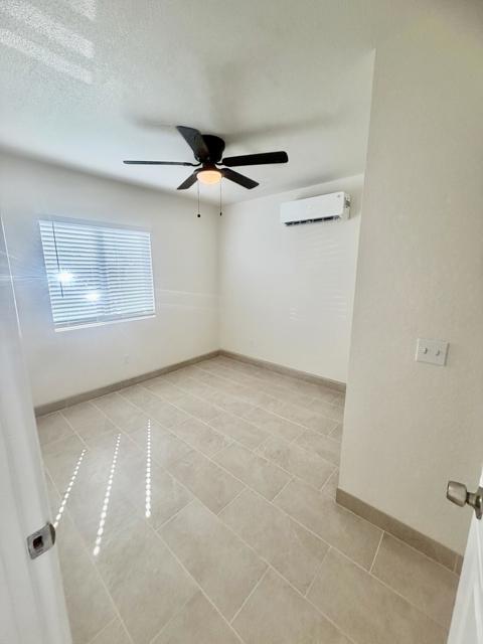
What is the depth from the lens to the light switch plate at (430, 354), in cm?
123.6
